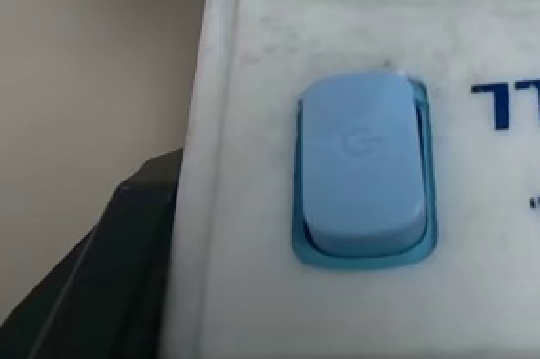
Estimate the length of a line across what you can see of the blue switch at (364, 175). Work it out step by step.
Physical size ~ 1.9 cm
Endpoints: (364, 71), (364, 268)
Apparent size = 268 - 71 = 197 px
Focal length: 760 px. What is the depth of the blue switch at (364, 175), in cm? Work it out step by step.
Depth = focal length * physical size / apparent size = 760 * 1.9 / 197 = 7.3 cm
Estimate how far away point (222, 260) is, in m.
0.067
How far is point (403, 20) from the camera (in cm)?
8.0
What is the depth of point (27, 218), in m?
0.108
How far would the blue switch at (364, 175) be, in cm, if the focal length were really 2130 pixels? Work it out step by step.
Depth = focal length * physical size / apparent size = 2130 * 1.9 / 197 = 20.5 cm
